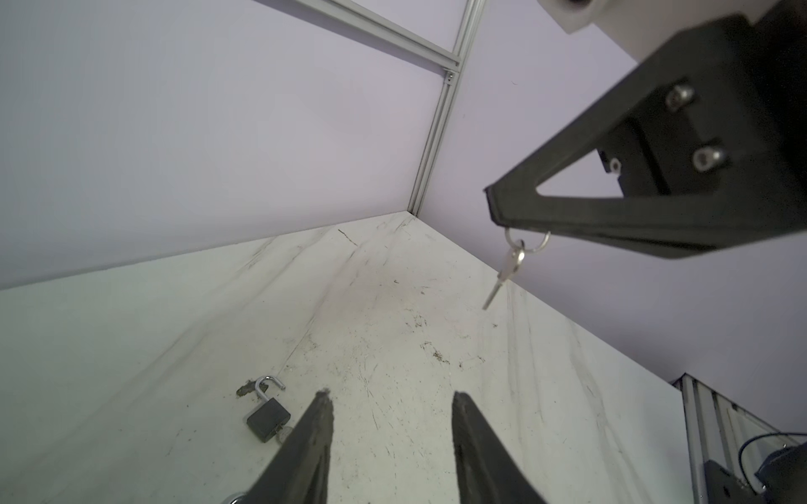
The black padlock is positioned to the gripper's left.
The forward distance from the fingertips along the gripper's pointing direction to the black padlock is 12.9 centimeters.
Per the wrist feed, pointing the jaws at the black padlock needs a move down.
